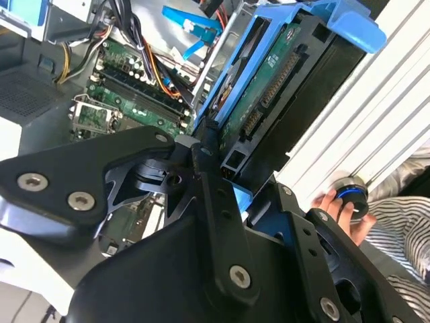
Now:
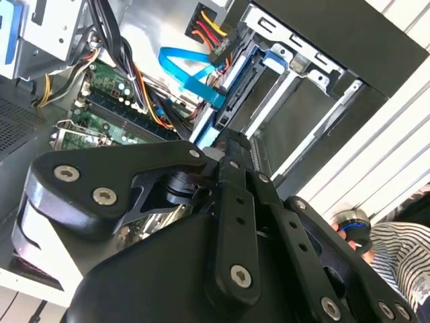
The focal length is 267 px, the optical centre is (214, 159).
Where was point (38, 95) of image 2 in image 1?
[57, 74]
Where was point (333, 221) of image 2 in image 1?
[331, 188]
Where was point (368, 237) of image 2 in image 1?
[366, 203]
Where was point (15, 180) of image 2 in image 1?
[40, 145]
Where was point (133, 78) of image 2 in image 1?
[142, 47]
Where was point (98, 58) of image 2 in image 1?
[110, 36]
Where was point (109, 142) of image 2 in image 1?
[121, 116]
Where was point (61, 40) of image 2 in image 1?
[83, 4]
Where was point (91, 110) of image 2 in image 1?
[104, 84]
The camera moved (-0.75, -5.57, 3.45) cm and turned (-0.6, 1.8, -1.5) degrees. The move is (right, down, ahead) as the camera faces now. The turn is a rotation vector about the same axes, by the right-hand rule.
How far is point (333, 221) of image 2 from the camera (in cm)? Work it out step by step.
Match in image 1: (331, 188)
Lens distortion: small
With the camera's turn undone = (331, 188) rotated by (0.6, -1.8, 1.5) degrees = (320, 188)
Shift in y = 188 - 221 = -33 px
Pixels from centre = 188 - 159 = 29 px
Depth = (focal length * move down - pixels from centre * move ahead) / shift = (267 * (-5.57) - 29 * 3.45) / (-33) = (-1487.19 - 100.05) / (-33) = -1587.24 / (-33) = 48.1 cm
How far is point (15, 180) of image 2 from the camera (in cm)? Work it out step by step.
Match in image 1: (40, 145)
Lens distortion: small
With the camera's turn undone = (40, 145) rotated by (0.6, -1.8, 1.5) degrees = (28, 137)
Shift in y = 137 - 180 = -43 px
Pixels from centre = 137 - 159 = -22 px
Depth = (focal length * move down - pixels from centre * move ahead) / shift = (267 * (-5.57) - (-22) * 3.45) / (-43) = (-1487.19 - (-75.9)) / (-43) = -1411.29 / (-43) = 32.8 cm
